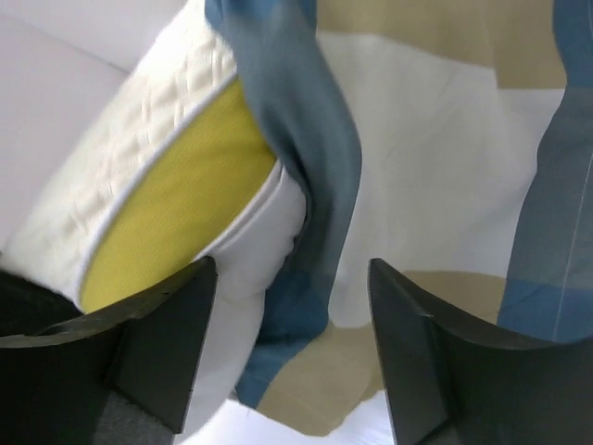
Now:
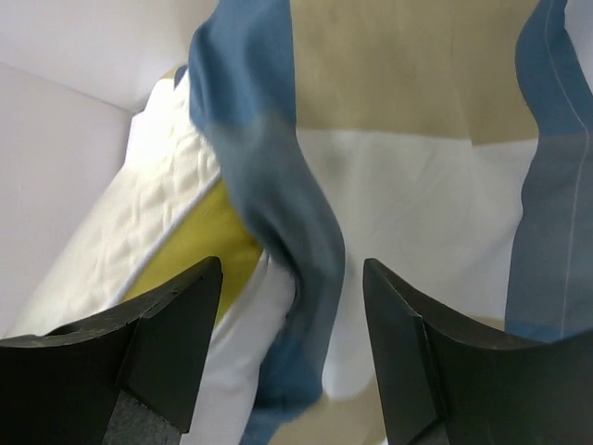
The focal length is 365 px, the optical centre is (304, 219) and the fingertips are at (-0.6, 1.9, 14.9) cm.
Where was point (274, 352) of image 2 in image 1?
[280, 286]
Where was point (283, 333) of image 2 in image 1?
[291, 260]
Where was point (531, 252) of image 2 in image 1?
[539, 212]
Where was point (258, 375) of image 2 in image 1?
[263, 301]
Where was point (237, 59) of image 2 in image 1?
out of view
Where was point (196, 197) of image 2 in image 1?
[210, 95]
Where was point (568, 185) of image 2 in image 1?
[586, 145]
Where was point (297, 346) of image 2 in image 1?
[305, 278]
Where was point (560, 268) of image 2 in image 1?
[567, 228]
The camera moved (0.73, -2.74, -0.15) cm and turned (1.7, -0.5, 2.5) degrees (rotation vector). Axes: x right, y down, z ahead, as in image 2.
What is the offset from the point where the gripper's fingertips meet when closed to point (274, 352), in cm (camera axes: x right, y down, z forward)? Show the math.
In image 1: (280, 286)
Lens distortion: small
Corrected for the turn = (280, 286) rotated by (-1.7, 0.5, -2.5) degrees = (286, 298)
Shift in y = 298 - 352 = -54 px
Pixels from centre = 298 - 219 = 79 px
Depth = (focal length * move down - pixels from centre * move ahead) / shift = (365 * (-2.74) - 79 * (-0.15)) / (-54) = (-1000.1 - (-11.85)) / (-54) = -988.25 / (-54) = 18.3 cm
Right of the camera = (x - centre x) * depth / focal length = (274 - 304) * 18.3 / 365 = -1.5 cm
Down from the camera = (y - centre y) * depth / focal length = (352 - 219) * 18.3 / 365 = 6.7 cm
From the fingertips = (right, down, depth) - fingertips = (-1.5, 6.7, 18.3) - (-0.6, 1.9, 14.9) = (-0.9, 4.8, 3.4) cm
Between the fingers? no
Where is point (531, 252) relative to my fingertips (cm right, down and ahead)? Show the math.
In image 1: (539, 212)
Lens distortion: small
Corrected for the turn = (539, 212) rotated by (-1.7, 0.5, -2.5) degrees = (543, 212)
Shift in y = 212 - 252 = -40 px
Pixels from centre = 212 - 219 = -7 px
Depth = (focal length * move down - pixels from centre * move ahead) / shift = (365 * (-2.74) - (-7) * (-0.15)) / (-40) = (-1000.1 - 1.05) / (-40) = -1001.15 / (-40) = 25.0 cm
Right of the camera: about 15.7 cm
Down from the camera: about 2.3 cm
From the fingertips = (right, down, depth) - fingertips = (15.7, 2.3, 25.0) - (-0.6, 1.9, 14.9) = (16.3, 0.4, 10.1) cm
Between the fingers? no
